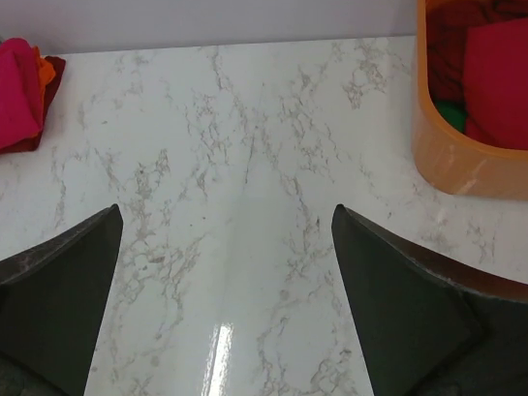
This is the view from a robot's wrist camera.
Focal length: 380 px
- Estimate how far the red cloth at 501,80 sits to the left or right of the gripper tips.
A) 30.7 cm right
B) 30.7 cm left
- A) 30.7 cm right
- How far forward is the red cloth at 501,80, measured from the fingertips along where the gripper points?
A) 38.2 cm
B) 12.0 cm
C) 17.7 cm
D) 26.0 cm
- D) 26.0 cm
